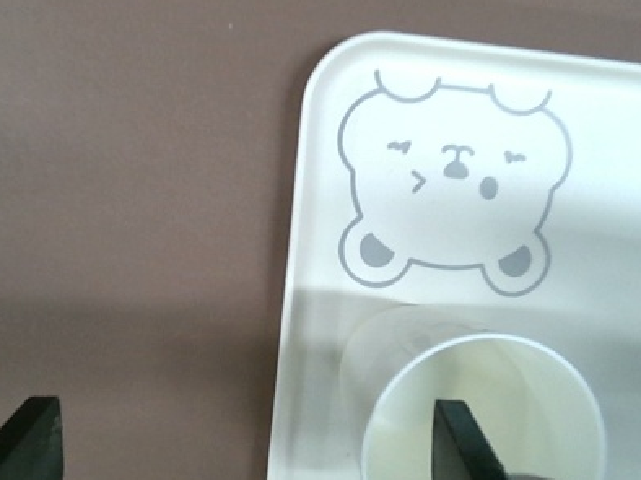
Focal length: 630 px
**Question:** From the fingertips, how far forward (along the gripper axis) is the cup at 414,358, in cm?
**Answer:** 1.9

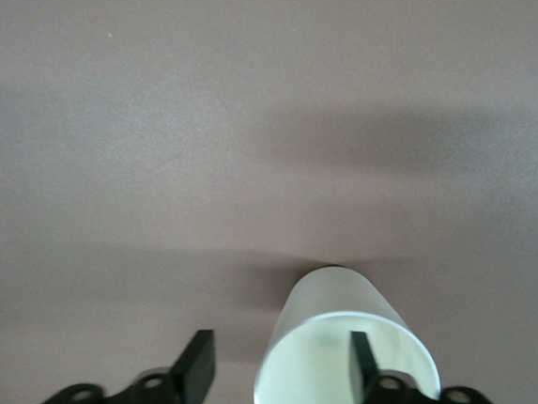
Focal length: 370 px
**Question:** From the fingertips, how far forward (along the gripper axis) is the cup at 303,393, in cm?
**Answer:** 2.0

